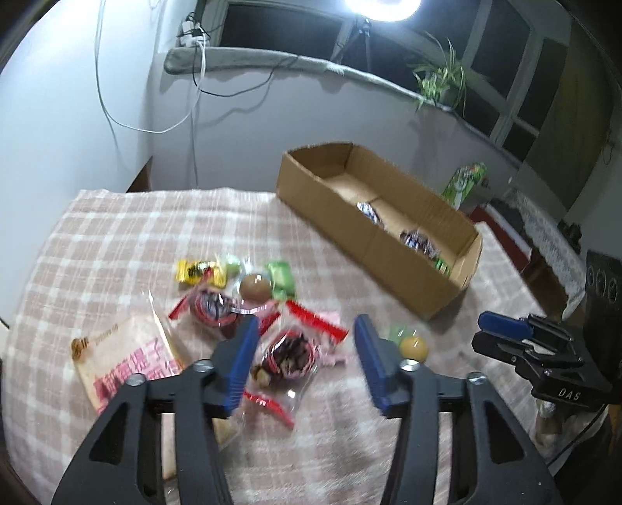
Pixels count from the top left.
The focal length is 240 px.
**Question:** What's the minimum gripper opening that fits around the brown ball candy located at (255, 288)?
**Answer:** approximately 2.7 cm

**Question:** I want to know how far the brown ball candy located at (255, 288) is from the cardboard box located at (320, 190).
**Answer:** approximately 12.4 cm

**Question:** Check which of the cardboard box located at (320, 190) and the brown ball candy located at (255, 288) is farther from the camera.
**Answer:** the cardboard box

